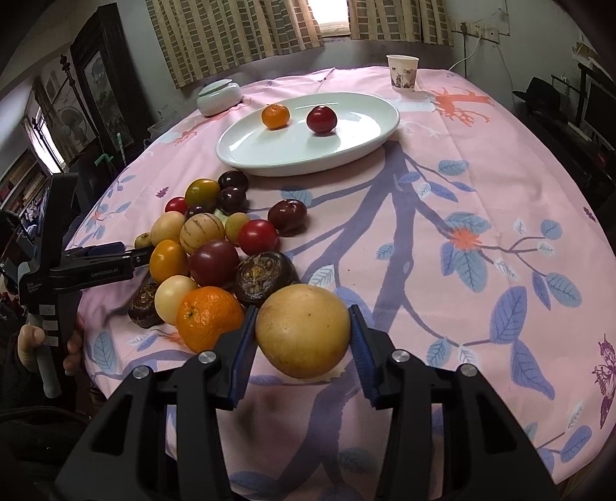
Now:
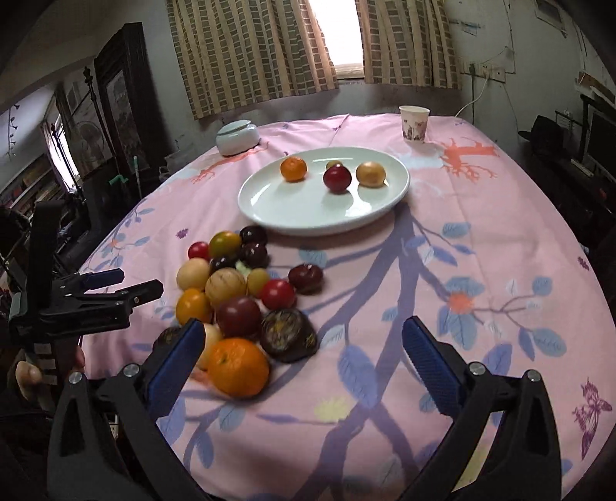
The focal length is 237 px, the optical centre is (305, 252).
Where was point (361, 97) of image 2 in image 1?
[347, 54]
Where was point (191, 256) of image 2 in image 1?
[167, 210]
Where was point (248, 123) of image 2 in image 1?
[230, 82]
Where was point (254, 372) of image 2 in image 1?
[225, 324]
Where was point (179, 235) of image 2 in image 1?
[159, 195]
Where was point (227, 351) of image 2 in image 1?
[195, 302]
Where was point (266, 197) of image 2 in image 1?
[247, 144]
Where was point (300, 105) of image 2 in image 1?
[285, 65]
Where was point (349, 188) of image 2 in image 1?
[334, 129]
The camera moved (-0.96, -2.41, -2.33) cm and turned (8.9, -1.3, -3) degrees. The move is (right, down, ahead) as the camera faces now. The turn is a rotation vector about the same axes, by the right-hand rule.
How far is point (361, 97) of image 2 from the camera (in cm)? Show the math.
Same point in image 1: (347, 54)
Lens distortion: too large to triangulate
Depth by eye ≈ 101.4 cm
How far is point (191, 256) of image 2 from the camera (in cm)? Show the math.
Same point in image 1: (167, 210)
Lens distortion: too large to triangulate
Depth by eye ≈ 27.9 cm
